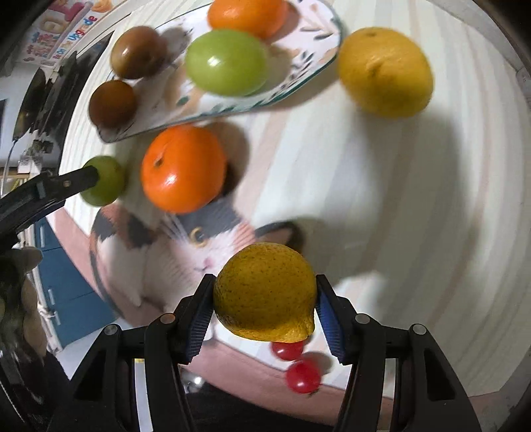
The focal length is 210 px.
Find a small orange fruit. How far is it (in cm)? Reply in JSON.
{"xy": [183, 170], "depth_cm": 11.0}
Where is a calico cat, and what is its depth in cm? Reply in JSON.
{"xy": [150, 267], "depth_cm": 18.4}
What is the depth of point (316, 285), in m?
0.10
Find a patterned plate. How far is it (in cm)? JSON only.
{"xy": [183, 105], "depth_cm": 14.6}
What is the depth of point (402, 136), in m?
0.11
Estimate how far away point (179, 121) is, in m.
0.13
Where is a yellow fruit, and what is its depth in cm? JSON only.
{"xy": [266, 288], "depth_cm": 8.5}
